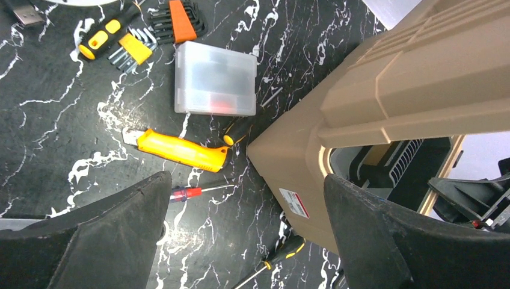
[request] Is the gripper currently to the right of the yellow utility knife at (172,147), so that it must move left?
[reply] yes
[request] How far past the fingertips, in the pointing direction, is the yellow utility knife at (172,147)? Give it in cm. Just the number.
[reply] 12.6
